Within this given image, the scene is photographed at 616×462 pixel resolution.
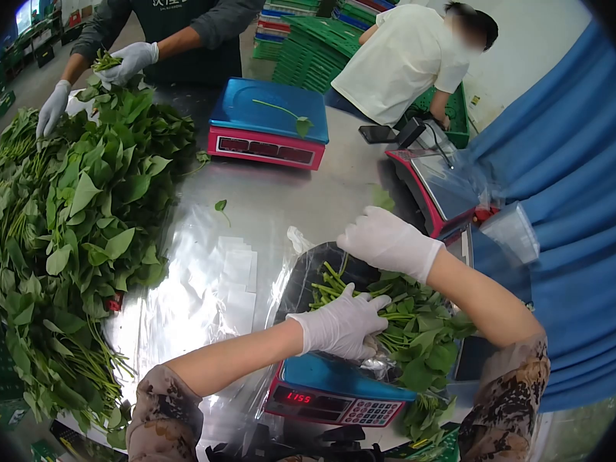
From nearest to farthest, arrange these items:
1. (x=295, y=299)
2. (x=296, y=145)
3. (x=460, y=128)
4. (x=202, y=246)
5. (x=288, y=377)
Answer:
(x=288, y=377)
(x=295, y=299)
(x=202, y=246)
(x=296, y=145)
(x=460, y=128)

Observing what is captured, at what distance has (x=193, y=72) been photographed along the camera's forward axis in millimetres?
626

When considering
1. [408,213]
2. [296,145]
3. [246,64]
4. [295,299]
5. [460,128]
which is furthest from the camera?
[246,64]

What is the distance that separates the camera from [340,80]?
74.6 cm

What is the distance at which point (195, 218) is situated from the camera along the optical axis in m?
0.48

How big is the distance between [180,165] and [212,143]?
9.6cm

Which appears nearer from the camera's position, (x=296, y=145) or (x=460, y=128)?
(x=296, y=145)

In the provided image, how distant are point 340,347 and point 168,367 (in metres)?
0.22

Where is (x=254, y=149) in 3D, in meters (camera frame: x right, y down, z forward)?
(-0.129, -0.198, 0.542)

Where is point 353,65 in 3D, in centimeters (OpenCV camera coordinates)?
(16.7, -59.8, 68.9)

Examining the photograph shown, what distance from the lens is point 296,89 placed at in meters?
0.59

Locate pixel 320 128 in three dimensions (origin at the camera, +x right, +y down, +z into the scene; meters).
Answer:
(0.032, -0.258, 0.557)

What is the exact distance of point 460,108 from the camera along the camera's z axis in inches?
38.88

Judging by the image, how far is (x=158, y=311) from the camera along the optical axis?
0.37 m

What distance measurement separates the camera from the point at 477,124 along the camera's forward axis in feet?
3.11

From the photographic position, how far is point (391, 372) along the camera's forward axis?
0.30 meters

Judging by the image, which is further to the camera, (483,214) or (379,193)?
(483,214)

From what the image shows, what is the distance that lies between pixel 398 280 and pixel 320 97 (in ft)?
1.76

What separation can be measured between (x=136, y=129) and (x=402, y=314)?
0.61 m

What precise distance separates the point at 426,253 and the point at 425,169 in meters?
0.49

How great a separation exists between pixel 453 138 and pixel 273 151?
38.04 inches

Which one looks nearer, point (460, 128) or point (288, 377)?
point (288, 377)

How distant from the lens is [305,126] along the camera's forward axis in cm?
53.7
